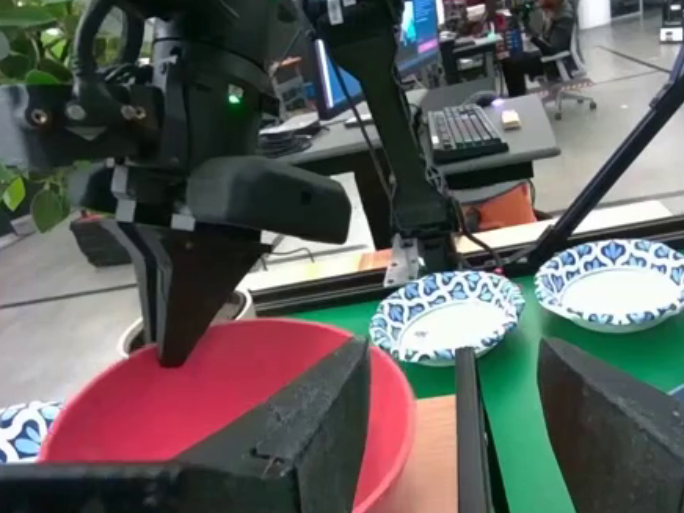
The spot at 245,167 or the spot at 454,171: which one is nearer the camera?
spot at 245,167
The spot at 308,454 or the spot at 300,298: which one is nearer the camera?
spot at 308,454
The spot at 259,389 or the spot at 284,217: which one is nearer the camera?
spot at 284,217
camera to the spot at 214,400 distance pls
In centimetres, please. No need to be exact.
29
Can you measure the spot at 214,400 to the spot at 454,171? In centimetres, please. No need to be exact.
86
